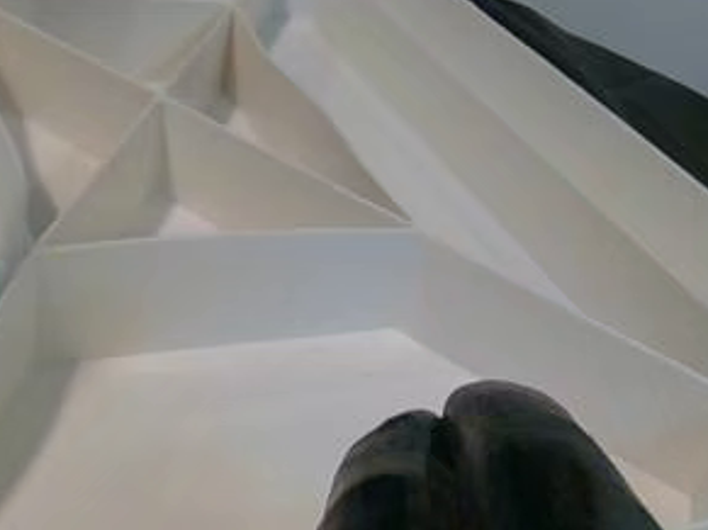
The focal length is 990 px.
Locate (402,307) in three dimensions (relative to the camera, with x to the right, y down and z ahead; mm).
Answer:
(15, 13, 293)

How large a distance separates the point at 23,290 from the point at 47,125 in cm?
11.8

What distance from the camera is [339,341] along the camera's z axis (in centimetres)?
29.0

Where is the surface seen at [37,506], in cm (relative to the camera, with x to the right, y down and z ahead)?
(-7.1, 5.5, 22.0)

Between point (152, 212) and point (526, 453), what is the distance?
0.249 metres

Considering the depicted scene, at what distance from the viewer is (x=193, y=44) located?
41.6 cm

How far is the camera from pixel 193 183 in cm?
31.8

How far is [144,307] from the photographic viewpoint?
263 millimetres

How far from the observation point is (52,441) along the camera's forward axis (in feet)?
0.776

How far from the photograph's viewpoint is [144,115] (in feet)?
1.032

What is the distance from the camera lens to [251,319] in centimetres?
27.8

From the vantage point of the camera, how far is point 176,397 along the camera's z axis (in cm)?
26.0

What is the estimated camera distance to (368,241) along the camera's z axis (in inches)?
11.04

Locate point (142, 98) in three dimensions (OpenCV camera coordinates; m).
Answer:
(-0.069, -0.054, 0.327)
